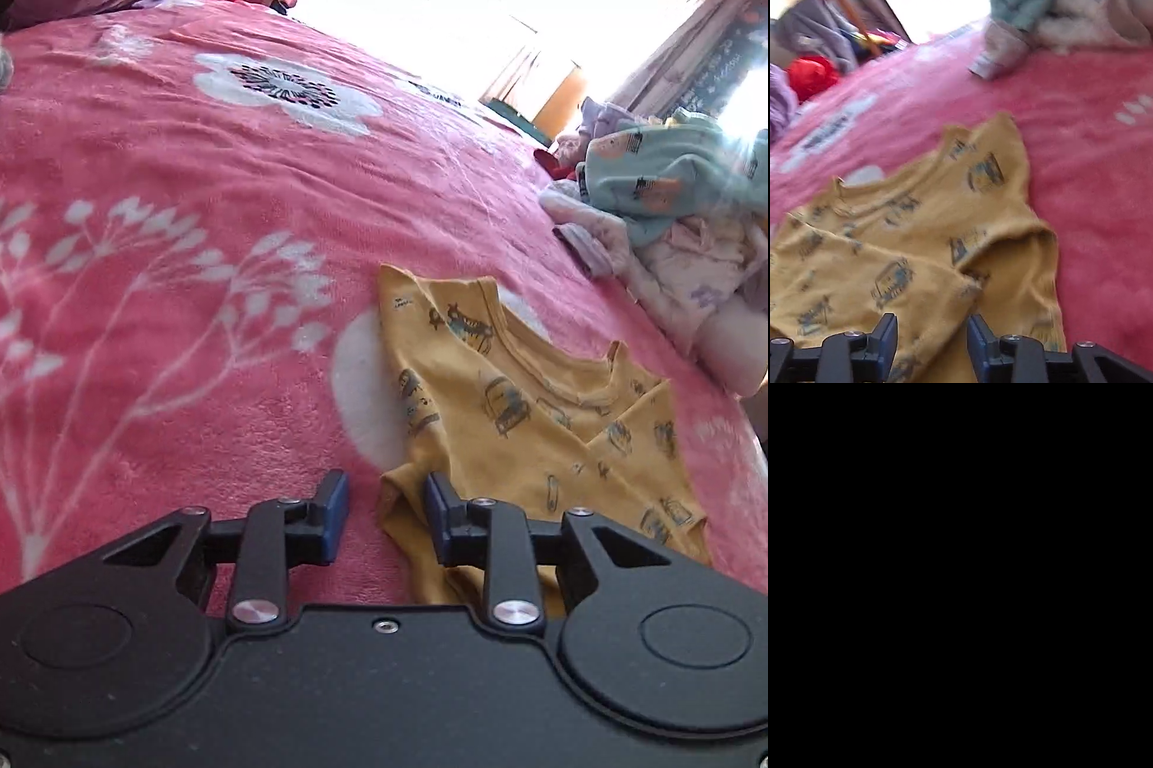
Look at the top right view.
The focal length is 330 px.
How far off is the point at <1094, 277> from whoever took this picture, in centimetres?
It's about 15.8 cm away.
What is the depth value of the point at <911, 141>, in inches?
It's roughly 14.3 in from the lens.
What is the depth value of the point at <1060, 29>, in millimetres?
399 mm, roughly.
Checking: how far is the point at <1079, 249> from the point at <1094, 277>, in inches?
The distance is about 0.8 in.
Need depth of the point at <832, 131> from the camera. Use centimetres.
61.4 cm, roughly.
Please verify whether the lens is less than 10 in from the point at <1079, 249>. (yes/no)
Yes
